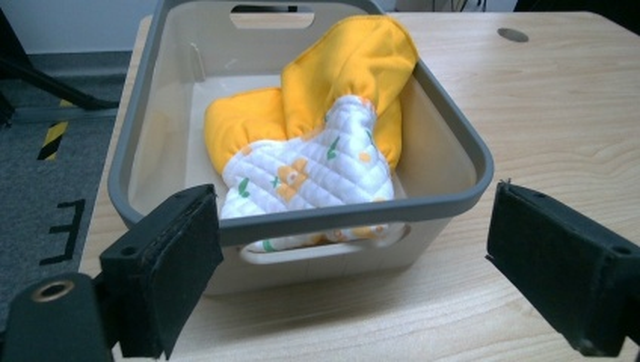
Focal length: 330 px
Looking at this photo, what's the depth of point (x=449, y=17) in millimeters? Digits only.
534

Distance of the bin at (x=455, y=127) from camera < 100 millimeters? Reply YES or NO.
NO

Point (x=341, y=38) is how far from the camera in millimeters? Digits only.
228

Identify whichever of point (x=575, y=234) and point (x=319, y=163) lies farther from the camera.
point (x=319, y=163)

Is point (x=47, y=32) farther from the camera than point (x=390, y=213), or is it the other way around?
point (x=47, y=32)

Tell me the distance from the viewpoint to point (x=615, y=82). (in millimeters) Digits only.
444

